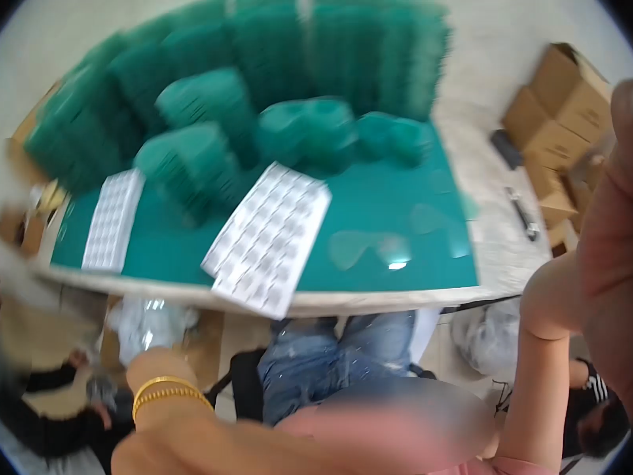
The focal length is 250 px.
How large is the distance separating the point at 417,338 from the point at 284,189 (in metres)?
0.997

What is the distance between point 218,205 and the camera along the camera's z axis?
1.461 ft

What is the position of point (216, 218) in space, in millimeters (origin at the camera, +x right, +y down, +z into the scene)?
(-201, -39, 465)

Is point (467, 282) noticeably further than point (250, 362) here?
No

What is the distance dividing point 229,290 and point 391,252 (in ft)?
1.012

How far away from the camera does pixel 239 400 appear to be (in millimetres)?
537

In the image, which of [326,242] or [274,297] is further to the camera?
[326,242]

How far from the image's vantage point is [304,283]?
434 mm

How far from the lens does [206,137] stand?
12.63 inches

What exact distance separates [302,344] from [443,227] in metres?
0.412

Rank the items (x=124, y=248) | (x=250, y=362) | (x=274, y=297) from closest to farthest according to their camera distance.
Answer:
(x=274, y=297)
(x=124, y=248)
(x=250, y=362)

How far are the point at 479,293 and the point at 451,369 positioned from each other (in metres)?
0.926

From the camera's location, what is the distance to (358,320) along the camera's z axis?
1.833 feet

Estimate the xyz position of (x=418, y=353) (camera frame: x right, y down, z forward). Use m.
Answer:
(0.512, 0.576, 1.050)

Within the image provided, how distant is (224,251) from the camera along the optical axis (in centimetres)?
42.3

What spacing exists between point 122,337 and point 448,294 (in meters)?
1.141

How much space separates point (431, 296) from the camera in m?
0.422

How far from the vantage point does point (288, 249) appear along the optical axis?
0.430 meters

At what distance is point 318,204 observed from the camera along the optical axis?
1.549 feet

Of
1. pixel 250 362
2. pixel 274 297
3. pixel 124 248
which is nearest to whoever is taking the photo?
pixel 274 297

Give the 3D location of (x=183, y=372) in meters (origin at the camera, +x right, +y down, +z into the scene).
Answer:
(-0.130, 0.132, 0.187)

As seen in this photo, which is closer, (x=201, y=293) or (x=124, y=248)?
(x=201, y=293)

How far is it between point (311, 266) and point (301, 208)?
0.111 metres
